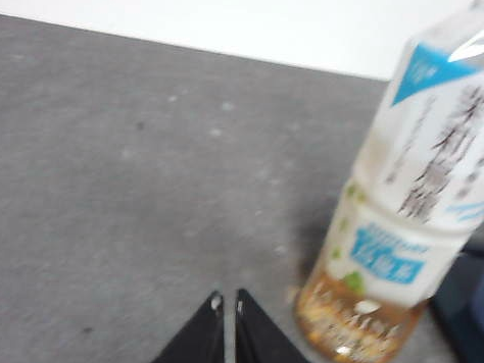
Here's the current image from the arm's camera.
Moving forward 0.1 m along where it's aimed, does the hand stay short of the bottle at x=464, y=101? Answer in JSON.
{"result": false}
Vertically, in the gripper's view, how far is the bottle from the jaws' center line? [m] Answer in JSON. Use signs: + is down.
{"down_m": -0.042}
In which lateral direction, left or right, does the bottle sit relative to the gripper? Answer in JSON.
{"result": "right"}
